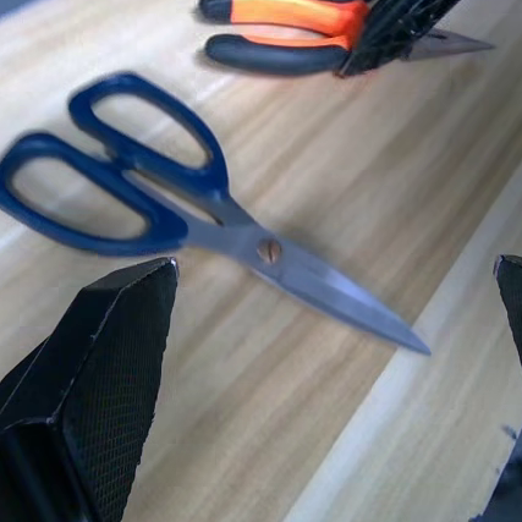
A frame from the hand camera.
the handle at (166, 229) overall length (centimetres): 7.9
